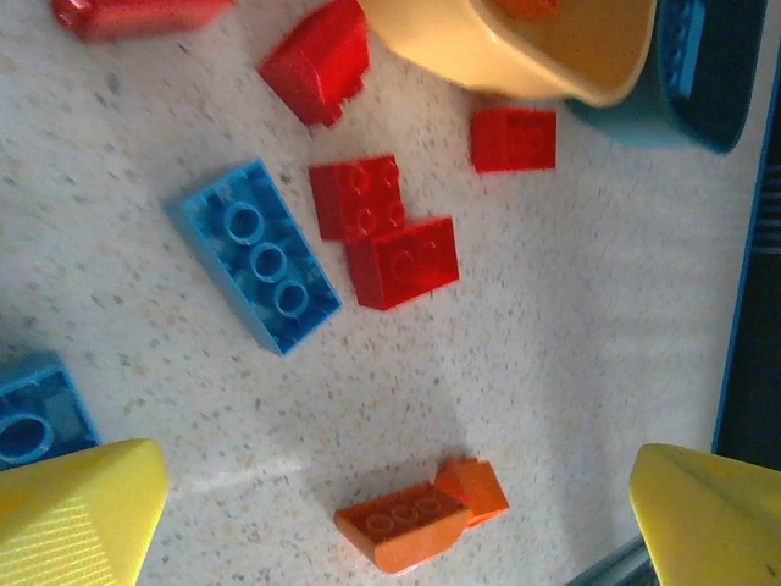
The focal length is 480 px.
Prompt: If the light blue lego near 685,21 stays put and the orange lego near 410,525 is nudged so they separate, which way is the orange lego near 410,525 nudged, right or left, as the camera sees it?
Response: left

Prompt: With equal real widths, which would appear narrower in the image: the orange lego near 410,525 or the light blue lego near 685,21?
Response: the light blue lego

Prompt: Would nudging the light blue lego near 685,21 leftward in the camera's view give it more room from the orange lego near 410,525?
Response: no

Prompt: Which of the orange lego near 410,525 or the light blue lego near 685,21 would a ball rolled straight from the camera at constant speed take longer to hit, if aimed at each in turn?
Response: the light blue lego

